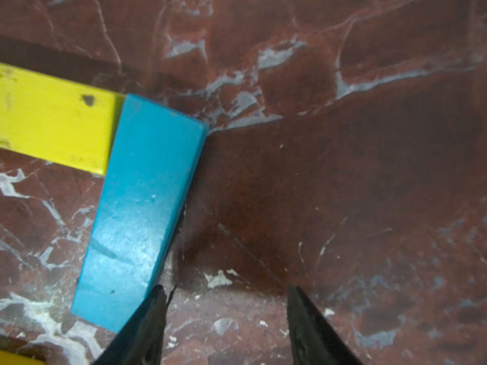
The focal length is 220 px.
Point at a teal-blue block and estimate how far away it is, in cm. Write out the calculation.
Location: (160, 137)
Opposite edges: (96, 324), (168, 108)
Apparent size = sqrt((168 - 96)^2 + (324 - 108)^2) = 228 px
True size ≈ 8.9 cm
Distance = focal length * true size / apparent size = 220 * 8.9 / 228 = 8.6 cm
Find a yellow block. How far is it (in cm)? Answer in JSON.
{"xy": [38, 115], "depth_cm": 8.1}
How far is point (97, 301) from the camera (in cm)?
9.3
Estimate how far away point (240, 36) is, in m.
0.085
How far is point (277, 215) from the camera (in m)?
0.096
